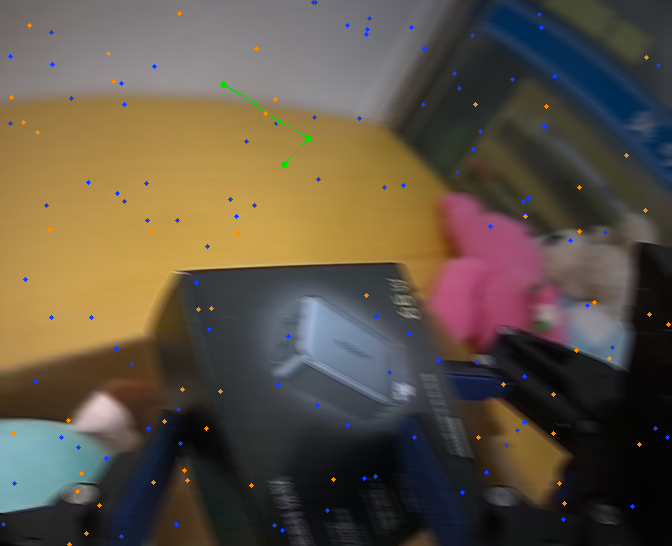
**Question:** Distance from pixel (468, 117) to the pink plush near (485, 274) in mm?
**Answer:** 485mm.

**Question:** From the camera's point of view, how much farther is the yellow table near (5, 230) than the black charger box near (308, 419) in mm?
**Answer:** 140mm.

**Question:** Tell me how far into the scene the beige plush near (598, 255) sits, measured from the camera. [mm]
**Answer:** 447mm.

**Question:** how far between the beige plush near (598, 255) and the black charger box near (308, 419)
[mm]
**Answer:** 512mm.

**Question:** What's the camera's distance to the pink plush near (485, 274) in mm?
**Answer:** 439mm.

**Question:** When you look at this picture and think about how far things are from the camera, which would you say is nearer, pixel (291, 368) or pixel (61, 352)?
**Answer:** Pixel (291, 368).

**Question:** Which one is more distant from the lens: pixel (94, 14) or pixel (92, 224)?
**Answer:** Pixel (94, 14).

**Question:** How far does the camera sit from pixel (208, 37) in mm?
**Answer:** 481mm.

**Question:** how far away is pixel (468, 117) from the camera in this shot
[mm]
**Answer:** 765mm.

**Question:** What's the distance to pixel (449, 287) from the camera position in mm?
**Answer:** 423mm.

